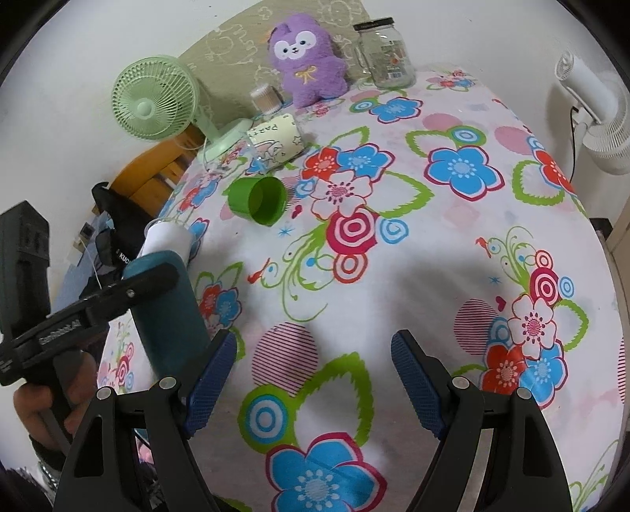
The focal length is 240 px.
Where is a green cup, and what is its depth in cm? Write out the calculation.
Position in the image: (256, 198)
Endpoints: (249, 219), (265, 175)
Apparent span = √((265 - 249)² + (219 - 175)²) = 47 px
Actual span ≈ 5.0 cm
Depth = focal length × actual span / apparent span = 240 × 5.0 / 47 = 25.5 cm
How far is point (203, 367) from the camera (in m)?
0.084
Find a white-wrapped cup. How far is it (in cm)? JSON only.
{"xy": [162, 233], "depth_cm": 25.9}
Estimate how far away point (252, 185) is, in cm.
22.8
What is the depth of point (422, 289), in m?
0.157
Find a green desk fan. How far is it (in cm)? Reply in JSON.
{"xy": [156, 100], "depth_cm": 31.7}
